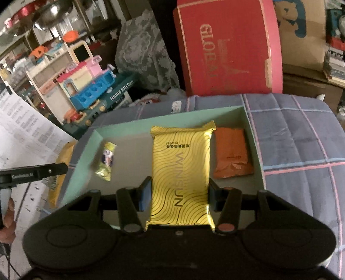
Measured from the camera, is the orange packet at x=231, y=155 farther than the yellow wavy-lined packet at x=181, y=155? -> yep
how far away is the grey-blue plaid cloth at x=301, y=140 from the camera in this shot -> 26.5 cm
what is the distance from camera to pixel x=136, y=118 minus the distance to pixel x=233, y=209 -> 40.6 cm
